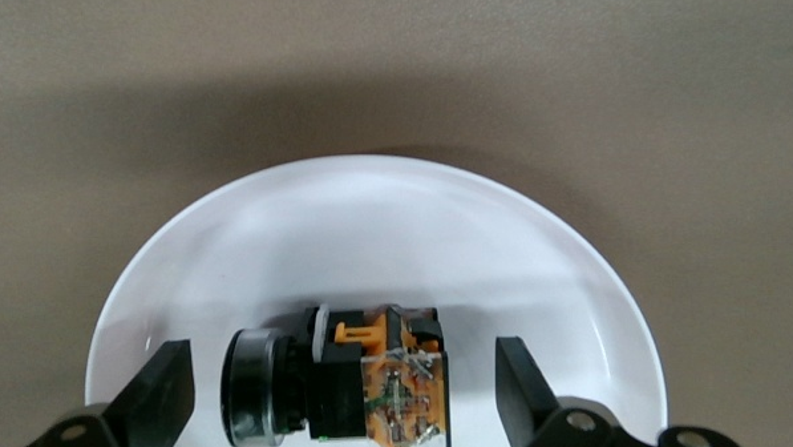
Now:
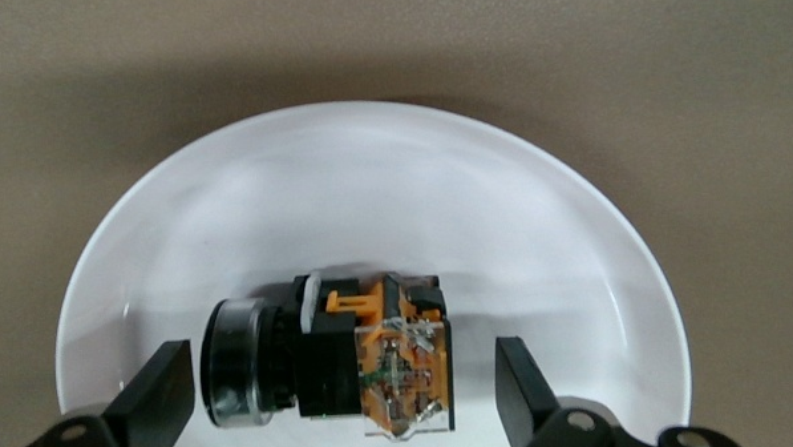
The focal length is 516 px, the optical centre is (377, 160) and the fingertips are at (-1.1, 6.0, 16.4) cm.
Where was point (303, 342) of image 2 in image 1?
[313, 370]
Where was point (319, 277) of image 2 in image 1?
[328, 309]
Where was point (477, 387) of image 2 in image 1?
[472, 411]
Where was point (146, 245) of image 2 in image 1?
[170, 279]
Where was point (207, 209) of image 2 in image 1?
[226, 244]
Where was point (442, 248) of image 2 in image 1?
[440, 281]
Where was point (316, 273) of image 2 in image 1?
[325, 305]
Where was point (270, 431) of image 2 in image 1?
out of view
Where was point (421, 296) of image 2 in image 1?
[421, 327]
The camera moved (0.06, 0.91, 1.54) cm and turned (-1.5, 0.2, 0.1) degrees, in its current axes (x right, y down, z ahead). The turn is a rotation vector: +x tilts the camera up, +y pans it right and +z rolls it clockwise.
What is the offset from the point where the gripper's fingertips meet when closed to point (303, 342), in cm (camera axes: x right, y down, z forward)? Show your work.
In image 1: (313, 370)
Lens distortion: small
Without the rotation = (313, 370) rotated by (1.5, -0.2, -0.1) degrees = (312, 355)
Disparity in y = 355 − 342 = 13 px
Pixels from centre = 355 − 160 = 195 px
Depth = (focal length × move down − pixels from centre × move ahead) / disparity = (516 × 0.91 − 195 × 1.54) / 13 = (469.56 − 300.3) / 13 = 169.26 / 13 = 13.0 cm
Right of the camera = (x − centre x) × depth / focal length = (303 − 377) × 13.0 / 516 = -1.9 cm
Down from the camera = (y − centre y) × depth / focal length = (342 − 160) × 13.0 / 516 = 4.6 cm
From the fingertips = (right, down, depth) − fingertips = (-1.9, 4.6, 13.0) − (-1.1, 6.0, 16.4) = (-0.8, -1.4, -3.4) cm
Between the fingers? maybe
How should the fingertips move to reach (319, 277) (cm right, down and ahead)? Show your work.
In image 1: (328, 309)
Lens distortion: small
Without the rotation = (328, 309) rotated by (1.5, -0.2, -0.1) degrees = (327, 295)
Disparity in y = 295 − 277 = 18 px
Pixels from centre = 295 − 160 = 135 px
Depth = (focal length × move down − pixels from centre × move ahead) / disparity = (516 × 0.91 − 135 × 1.54) / 18 = (469.56 − 207.9) / 18 = 261.66 / 18 = 14.5 cm
Right of the camera = (x − centre x) × depth / focal length = (319 − 377) × 14.5 / 516 = -1.6 cm
Down from the camera = (y − centre y) × depth / focal length = (277 − 160) × 14.5 / 516 = 3.3 cm
From the fingertips = (right, down, depth) − fingertips = (-1.6, 3.3, 14.5) − (-1.1, 6.0, 16.4) = (-0.5, -2.7, -1.9) cm
Between the fingers? no
